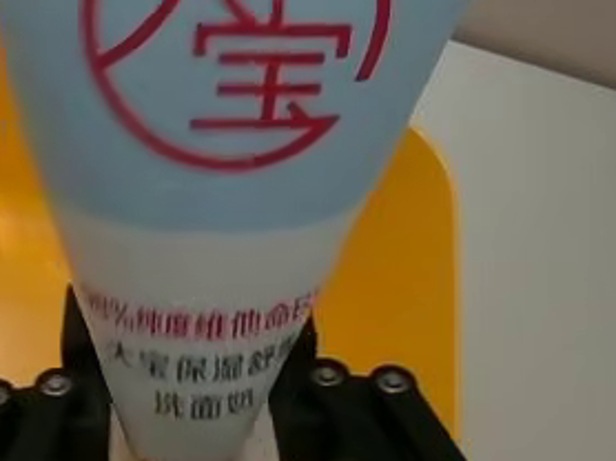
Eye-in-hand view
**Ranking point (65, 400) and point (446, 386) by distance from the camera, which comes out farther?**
point (446, 386)

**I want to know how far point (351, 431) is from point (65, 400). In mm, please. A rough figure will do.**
49 millimeters

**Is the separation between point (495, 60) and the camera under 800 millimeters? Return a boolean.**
true

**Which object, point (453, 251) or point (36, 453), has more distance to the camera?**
point (453, 251)

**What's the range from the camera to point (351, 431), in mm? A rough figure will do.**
151 millimeters

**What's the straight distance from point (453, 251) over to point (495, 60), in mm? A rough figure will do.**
208 millimeters

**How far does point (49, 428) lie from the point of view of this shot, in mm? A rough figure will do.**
138 millimeters

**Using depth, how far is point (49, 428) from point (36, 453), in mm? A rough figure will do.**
5 millimeters

